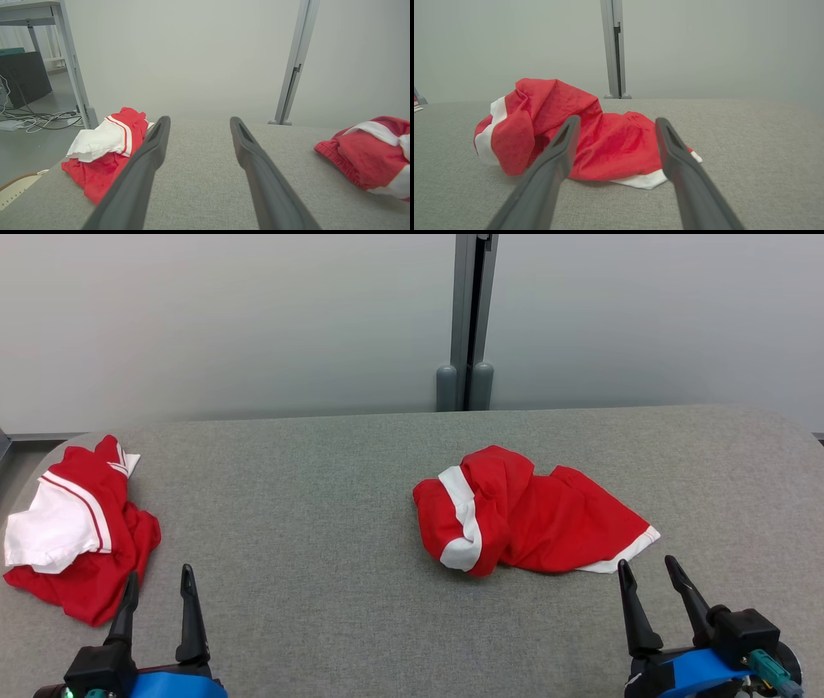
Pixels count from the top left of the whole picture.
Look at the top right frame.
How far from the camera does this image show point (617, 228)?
184 mm

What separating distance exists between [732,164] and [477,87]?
978 mm

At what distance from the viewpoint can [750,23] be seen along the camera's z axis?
556mm

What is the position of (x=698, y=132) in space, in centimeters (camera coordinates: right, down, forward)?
(12.5, 2.7, 30.2)

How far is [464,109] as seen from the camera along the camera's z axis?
0.455 m

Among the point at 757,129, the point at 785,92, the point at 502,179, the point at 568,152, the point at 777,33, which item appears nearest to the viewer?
the point at 568,152

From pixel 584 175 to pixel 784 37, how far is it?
0.714 m

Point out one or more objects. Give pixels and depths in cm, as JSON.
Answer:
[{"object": "garment", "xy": [613, 145], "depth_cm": 24.9}]

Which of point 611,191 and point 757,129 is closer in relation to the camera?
point 611,191

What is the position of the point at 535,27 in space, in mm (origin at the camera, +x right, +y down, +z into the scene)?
(-289, -305, 653)

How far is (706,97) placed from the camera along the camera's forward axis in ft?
2.293

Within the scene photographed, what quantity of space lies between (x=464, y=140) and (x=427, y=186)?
0.324 ft

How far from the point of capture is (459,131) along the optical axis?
352mm

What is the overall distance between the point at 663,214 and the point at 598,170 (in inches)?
3.22

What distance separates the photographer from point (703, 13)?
22.13 inches

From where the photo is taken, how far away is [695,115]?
353 millimetres

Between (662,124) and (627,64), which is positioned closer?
(662,124)

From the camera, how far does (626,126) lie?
10.64 inches
